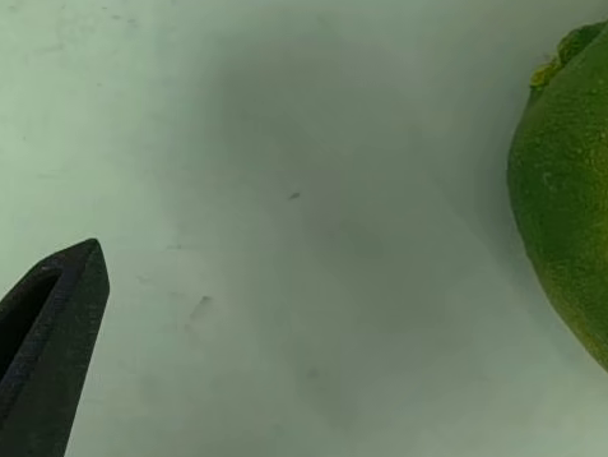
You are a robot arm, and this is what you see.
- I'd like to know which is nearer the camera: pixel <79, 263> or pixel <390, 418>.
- pixel <79, 263>
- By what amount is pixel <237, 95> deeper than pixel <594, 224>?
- 5.1 cm
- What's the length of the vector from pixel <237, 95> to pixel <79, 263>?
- 8.1 cm
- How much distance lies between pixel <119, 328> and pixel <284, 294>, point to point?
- 3.9 cm
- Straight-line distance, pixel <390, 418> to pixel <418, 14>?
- 8.9 cm
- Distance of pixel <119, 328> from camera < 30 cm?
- yes
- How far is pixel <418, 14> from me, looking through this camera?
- 17.9 cm
